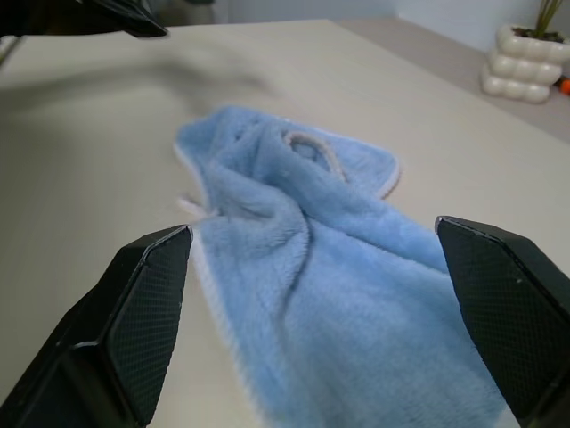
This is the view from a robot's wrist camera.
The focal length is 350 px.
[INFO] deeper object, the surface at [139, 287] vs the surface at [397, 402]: surface at [397, 402]
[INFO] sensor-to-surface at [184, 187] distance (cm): 29.6
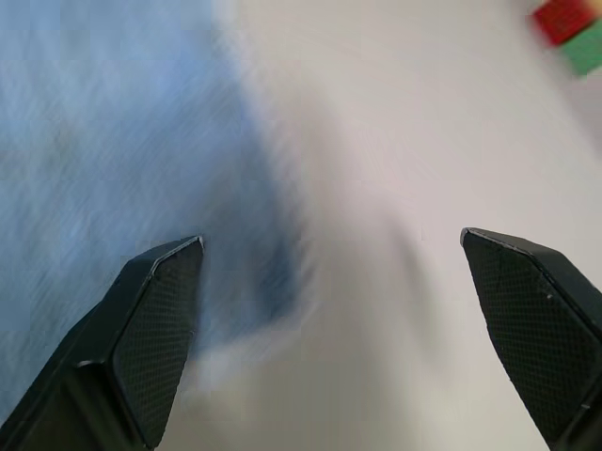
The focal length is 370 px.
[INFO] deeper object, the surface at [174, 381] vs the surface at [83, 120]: surface at [83, 120]
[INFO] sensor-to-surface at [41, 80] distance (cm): 10.8
